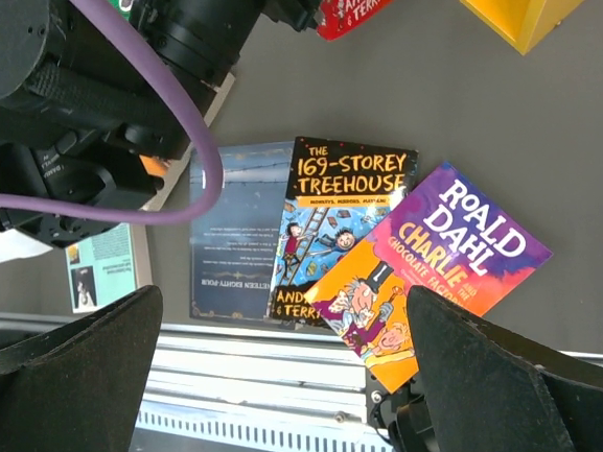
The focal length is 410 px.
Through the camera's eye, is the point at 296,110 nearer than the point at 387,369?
No

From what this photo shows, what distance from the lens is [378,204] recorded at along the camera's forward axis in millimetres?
423

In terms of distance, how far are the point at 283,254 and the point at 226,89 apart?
0.22 meters

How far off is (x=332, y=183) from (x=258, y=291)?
0.492 ft

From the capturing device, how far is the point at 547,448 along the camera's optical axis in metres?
0.07

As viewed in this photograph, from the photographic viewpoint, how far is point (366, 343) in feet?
1.32

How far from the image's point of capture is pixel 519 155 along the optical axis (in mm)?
399

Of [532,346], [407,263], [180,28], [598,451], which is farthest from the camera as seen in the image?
[407,263]

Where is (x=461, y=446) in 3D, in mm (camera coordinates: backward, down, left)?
(-102, 56, -40)

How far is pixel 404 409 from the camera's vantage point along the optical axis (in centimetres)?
31.8

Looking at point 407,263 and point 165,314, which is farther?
point 165,314

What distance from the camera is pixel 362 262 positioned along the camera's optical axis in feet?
1.35

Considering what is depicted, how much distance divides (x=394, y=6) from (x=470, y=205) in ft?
0.75

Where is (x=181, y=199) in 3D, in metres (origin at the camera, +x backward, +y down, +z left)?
(-0.524, -0.033, 0.154)

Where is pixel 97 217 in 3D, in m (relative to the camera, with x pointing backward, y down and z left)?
(-0.223, -0.005, 0.113)

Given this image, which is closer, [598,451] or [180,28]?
[598,451]

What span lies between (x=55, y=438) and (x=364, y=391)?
0.41 metres

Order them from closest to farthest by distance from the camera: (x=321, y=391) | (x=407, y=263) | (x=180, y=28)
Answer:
(x=180, y=28)
(x=407, y=263)
(x=321, y=391)

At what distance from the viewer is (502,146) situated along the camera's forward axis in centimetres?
40.5

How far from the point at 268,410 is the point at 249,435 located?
4.2cm

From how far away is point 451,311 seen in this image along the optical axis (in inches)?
4.49

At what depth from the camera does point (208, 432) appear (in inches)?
19.91

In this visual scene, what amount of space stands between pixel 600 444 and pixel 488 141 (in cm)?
39.6
